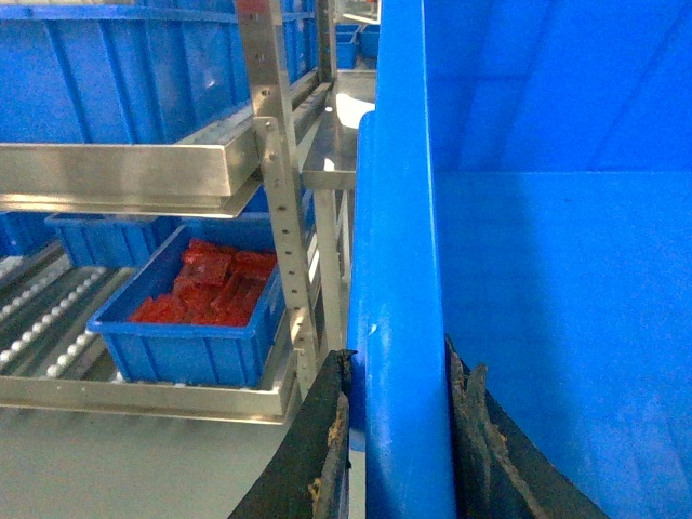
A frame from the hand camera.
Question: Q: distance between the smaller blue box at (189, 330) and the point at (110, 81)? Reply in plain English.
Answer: They're about 487mm apart.

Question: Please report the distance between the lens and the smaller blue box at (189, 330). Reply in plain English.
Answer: Around 855mm.

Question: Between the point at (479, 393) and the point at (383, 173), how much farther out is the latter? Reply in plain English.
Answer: It's 31mm farther away.

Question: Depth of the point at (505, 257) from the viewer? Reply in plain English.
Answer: Roughly 276mm.

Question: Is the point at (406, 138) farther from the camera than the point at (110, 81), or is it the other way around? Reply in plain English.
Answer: Probably the point at (110, 81).

